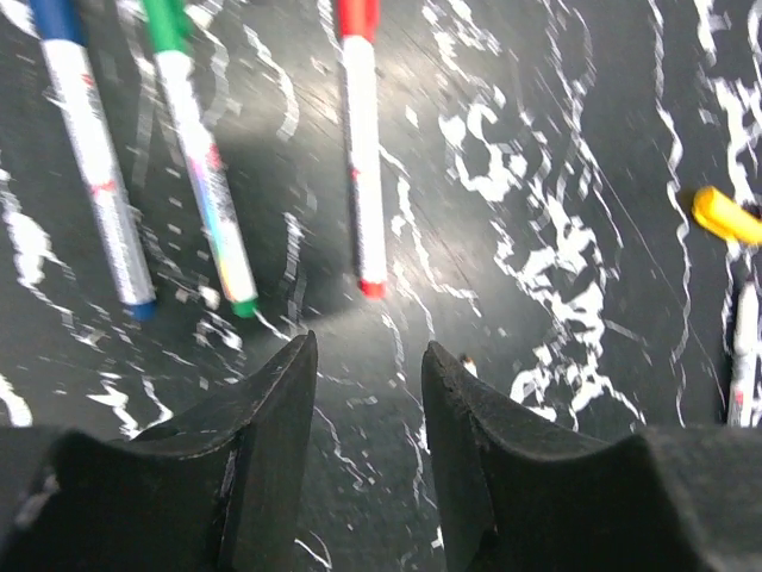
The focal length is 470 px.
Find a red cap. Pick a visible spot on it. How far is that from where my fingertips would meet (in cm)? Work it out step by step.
Where the fingertips would meet: pixel (366, 348), depth ≈ 14.9 cm
Red cap: pixel (350, 23), depth ≈ 17.0 cm
Ahead = object depth - fingertip depth = 17.0 - 14.9 = 2.1 cm
Right of the fingertips ≈ -0.6 cm
Down from the fingertips ≈ -11.6 cm
Straight-line distance = √(ahead² + right² + down²) = √(2.1² + (-0.6)² + (-11.6)²) = 11.8 cm
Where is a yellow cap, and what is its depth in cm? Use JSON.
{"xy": [723, 217], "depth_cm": 22.5}
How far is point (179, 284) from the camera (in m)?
0.19
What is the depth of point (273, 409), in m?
0.09
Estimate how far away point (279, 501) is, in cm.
9.6
